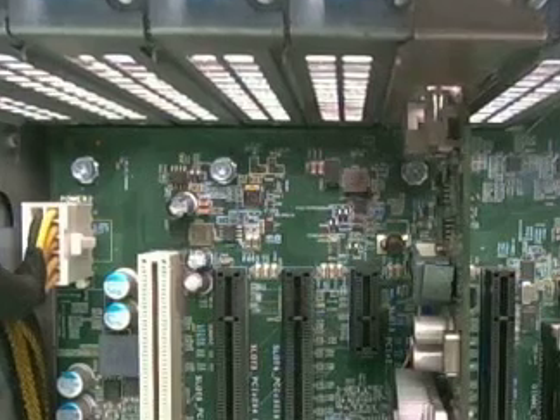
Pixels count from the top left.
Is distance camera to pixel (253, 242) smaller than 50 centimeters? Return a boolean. True
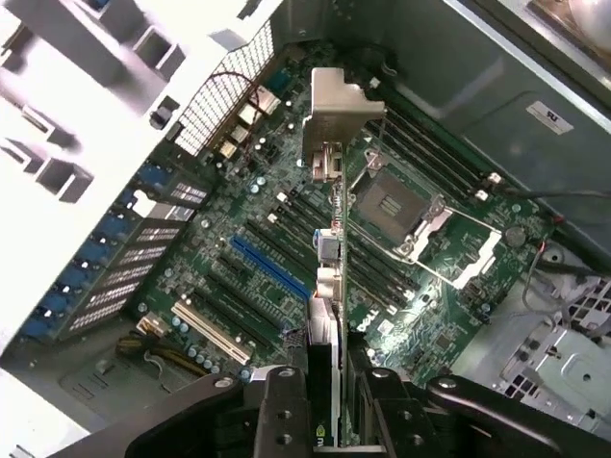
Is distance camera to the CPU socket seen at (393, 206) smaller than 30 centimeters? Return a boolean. False
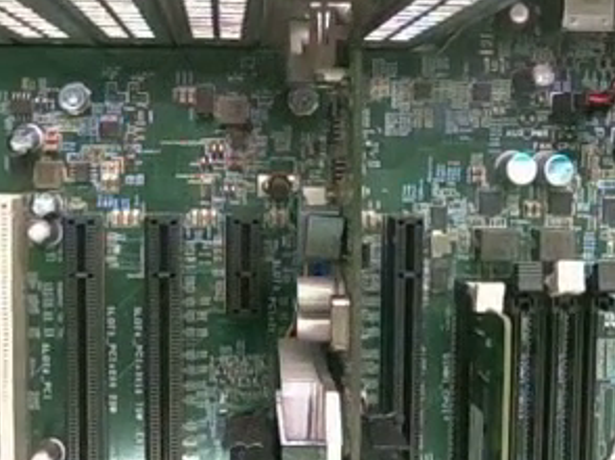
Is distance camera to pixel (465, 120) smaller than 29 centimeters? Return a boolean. True
